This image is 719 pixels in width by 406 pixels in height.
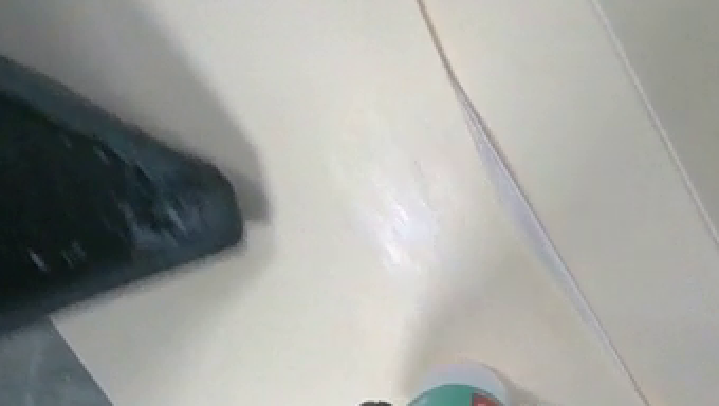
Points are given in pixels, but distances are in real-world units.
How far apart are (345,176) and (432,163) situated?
0.049 ft

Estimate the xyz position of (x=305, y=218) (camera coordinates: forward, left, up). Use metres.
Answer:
(0.160, 0.009, -0.003)

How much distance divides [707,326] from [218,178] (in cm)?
8.4

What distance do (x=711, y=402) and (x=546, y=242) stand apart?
0.135ft

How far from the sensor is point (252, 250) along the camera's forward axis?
0.537 feet

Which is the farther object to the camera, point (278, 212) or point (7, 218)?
point (278, 212)

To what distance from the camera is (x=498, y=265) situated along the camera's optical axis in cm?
15.4

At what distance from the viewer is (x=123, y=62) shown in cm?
16.1

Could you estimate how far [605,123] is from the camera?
0.475 ft

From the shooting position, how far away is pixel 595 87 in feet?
0.473

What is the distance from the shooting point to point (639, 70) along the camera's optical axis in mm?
142

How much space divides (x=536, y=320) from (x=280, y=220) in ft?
0.154

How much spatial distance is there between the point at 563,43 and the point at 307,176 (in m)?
0.048

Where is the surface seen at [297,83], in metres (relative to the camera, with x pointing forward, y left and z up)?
(0.155, 0.009, 0.019)

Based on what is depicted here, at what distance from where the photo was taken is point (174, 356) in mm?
172

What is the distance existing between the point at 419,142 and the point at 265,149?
26mm

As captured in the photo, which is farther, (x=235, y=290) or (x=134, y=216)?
(x=235, y=290)

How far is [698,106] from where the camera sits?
14.1 centimetres

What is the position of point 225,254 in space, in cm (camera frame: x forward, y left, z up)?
(15.4, 2.1, -0.9)

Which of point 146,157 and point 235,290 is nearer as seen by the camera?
point 146,157

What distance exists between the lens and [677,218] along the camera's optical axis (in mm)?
145
